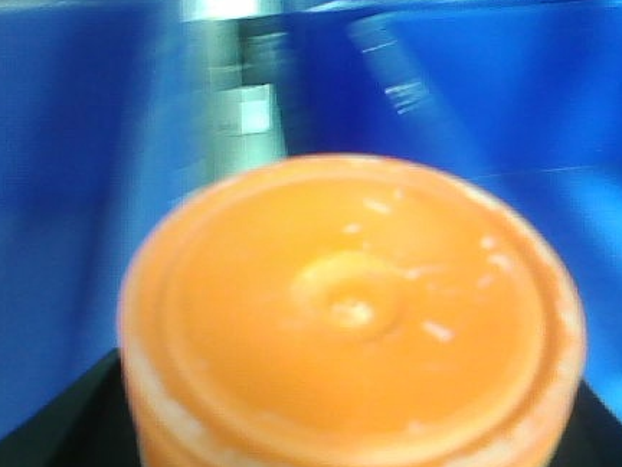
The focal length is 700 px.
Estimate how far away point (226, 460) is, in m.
0.07
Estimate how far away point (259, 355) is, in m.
0.08
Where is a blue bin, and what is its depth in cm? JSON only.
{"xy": [41, 140], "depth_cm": 54.7}
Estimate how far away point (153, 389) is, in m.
0.08
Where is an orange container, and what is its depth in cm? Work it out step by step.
Location: (354, 349)
Edge pixels: (123, 361), (582, 361)
Apparent size = 582 - 123 = 459 px
True size ~ 5.3 cm
Distance = focal length * true size / apparent size = 700 * 5.3 / 459 = 8.1 cm
